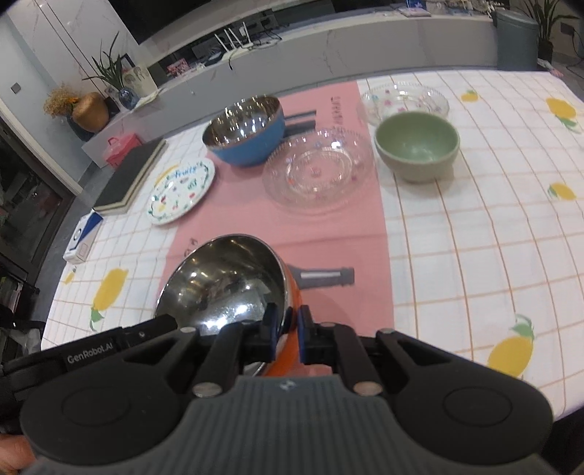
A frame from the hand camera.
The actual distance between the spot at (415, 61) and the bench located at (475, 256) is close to 145.4 centimetres.
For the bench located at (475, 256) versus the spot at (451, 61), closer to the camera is the bench located at (475, 256).
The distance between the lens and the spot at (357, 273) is 26.1 centimetres.
